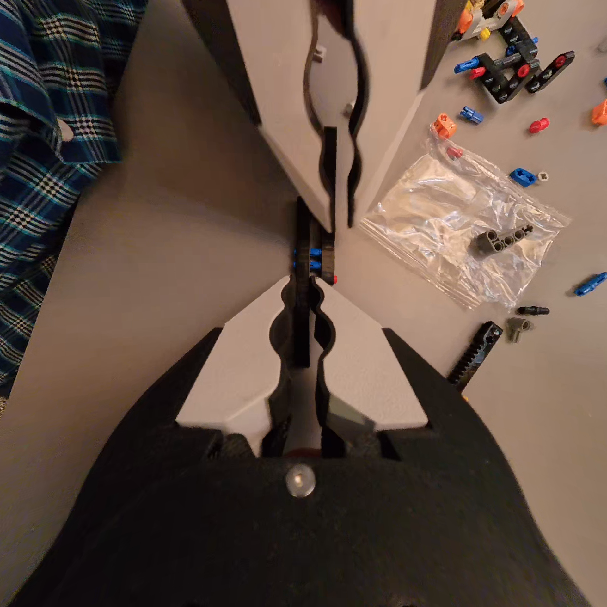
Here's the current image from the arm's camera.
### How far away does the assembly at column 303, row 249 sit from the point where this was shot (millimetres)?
153 millimetres

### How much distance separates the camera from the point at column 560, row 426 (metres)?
0.153 metres

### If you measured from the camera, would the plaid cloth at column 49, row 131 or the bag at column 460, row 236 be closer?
The plaid cloth

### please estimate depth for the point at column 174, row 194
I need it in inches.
6.2 inches

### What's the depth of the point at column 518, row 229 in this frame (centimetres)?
16.0 centimetres

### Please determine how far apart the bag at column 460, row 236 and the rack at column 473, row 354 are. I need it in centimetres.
7.6 centimetres

